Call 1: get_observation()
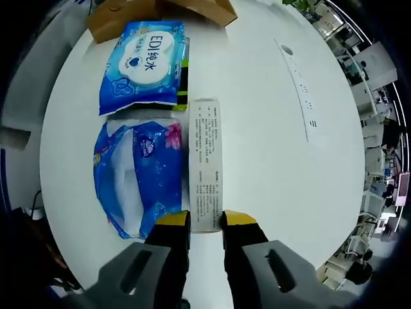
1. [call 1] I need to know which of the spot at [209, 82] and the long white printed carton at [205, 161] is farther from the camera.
The spot at [209, 82]
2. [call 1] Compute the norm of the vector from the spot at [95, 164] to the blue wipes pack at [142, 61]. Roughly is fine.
0.14 m
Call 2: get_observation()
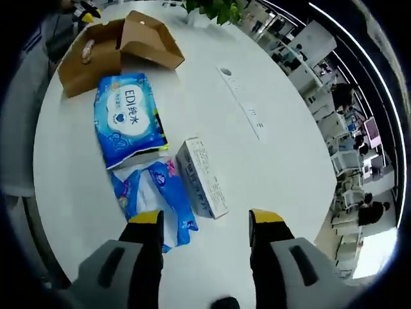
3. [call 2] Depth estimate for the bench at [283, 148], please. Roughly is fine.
0.36 m
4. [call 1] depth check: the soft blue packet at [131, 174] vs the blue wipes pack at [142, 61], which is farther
The blue wipes pack
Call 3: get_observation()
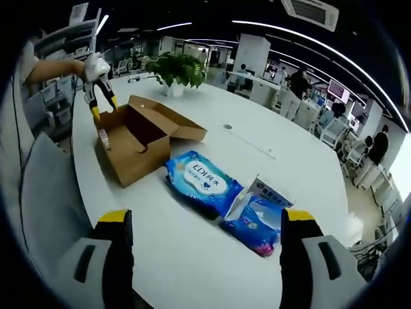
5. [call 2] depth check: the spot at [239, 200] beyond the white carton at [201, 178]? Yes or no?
Yes
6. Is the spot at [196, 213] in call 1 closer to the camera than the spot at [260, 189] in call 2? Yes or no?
Yes
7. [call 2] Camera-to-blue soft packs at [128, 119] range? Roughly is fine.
0.19 m
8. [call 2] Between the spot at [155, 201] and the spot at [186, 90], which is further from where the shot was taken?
The spot at [186, 90]
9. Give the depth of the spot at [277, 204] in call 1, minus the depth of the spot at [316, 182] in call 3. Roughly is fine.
-0.21 m
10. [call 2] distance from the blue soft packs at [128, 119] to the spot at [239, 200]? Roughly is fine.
0.25 m
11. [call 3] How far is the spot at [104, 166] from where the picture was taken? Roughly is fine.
0.31 m
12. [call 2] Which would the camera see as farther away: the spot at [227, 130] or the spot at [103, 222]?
The spot at [227, 130]
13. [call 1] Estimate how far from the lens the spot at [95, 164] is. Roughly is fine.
0.10 m
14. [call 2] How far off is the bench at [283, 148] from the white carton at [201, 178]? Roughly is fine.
0.31 m
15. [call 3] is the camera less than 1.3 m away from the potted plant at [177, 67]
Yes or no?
Yes
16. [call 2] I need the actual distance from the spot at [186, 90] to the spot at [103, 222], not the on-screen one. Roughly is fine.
0.33 m
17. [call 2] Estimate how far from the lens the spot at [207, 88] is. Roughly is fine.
0.33 m
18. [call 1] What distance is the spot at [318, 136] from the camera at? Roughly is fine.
0.22 m
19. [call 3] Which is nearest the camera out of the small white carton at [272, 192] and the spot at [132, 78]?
The small white carton at [272, 192]
